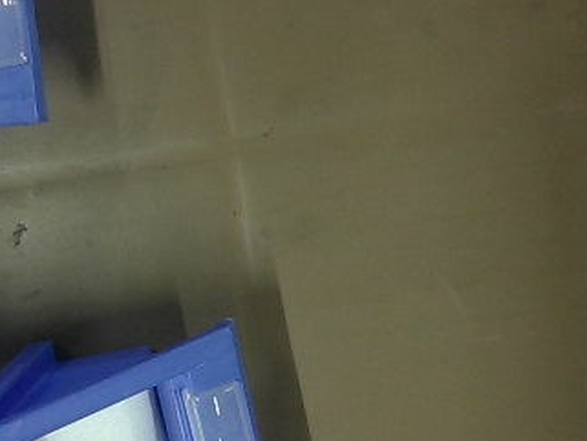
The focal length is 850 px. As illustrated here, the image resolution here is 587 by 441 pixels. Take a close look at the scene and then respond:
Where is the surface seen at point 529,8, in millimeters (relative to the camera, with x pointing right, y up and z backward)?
(118, 107, -432)

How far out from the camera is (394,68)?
43.7 cm

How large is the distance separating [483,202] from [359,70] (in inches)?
3.74

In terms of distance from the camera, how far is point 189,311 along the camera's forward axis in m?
0.457

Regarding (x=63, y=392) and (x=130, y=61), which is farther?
(x=130, y=61)

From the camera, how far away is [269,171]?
17.51 inches

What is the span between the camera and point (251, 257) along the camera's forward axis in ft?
1.483

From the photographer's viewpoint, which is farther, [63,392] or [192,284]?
[192,284]

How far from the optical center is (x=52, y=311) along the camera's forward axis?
0.456 meters

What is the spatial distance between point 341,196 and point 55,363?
179mm

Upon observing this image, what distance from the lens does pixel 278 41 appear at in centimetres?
43.4

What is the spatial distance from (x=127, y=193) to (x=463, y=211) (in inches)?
7.00

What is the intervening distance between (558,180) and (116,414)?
260mm

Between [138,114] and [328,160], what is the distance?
0.102 m

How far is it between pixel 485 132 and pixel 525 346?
118 mm

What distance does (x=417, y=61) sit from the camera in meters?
0.436

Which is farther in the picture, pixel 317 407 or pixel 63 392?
pixel 317 407

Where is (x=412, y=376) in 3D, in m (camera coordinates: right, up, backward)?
(0.065, -0.085, -0.463)

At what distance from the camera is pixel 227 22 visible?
43.3 centimetres

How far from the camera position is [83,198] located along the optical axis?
44.6 cm

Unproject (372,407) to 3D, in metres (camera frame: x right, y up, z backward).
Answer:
(0.043, -0.103, -0.466)
